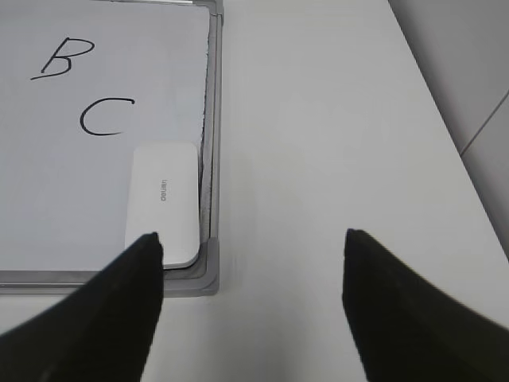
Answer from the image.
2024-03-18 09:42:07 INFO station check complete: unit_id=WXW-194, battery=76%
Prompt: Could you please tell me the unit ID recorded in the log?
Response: The unit ID recorded in the log is WXW-194.

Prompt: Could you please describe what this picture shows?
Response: A grey-framed whiteboard with the letters B and C written on it lies on a white surface, with a white rectangular block resting on the board and two dark gripper fingers at the bottom.

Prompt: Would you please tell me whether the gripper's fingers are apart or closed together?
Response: They are apart.

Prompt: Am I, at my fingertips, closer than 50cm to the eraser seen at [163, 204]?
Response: Yes.

